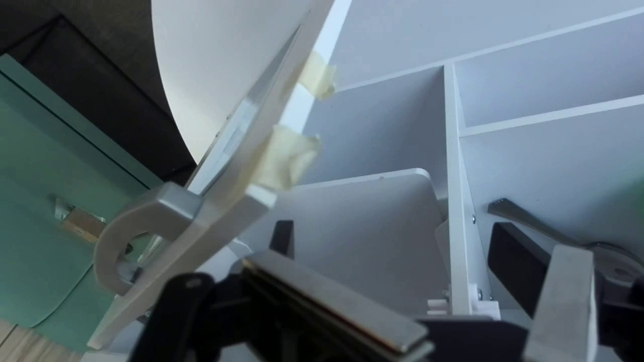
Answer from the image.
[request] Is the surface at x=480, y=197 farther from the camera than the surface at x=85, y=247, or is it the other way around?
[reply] The surface at x=85, y=247 is the more distant one.
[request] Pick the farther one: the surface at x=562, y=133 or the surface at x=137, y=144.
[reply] The surface at x=137, y=144 lies farther out.
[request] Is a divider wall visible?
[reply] yes
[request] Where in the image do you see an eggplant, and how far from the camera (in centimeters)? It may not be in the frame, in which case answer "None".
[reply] None
